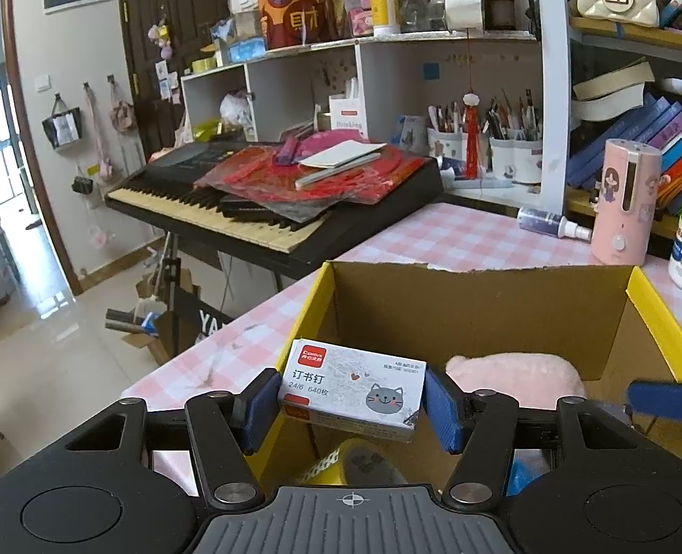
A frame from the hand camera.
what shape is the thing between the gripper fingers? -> It's a flat rectangular box.
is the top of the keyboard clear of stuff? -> No, there's red plastic and some papers piled on it.
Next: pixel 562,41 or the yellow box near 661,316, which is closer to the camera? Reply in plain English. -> When pixel 562,41 and the yellow box near 661,316 are compared by distance to the camera, the closer is the yellow box near 661,316.
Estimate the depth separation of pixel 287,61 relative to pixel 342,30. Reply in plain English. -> Compared with pixel 342,30, pixel 287,61 is farther from the lens by 0.238 m.
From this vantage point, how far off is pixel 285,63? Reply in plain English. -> The z-distance from the camera to pixel 285,63 is 1.051 m.
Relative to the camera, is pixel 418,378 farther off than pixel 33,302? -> no
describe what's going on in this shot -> A gripper is holding a small staple box with a cartoon cat on it over an open cardboard box on a pink checkered tablecloth. Behind it are a keyboard piled with red plastic and papers, and white shelves with pens, books and clutter. A doorway and bags hanging on the wall are visible on the left.
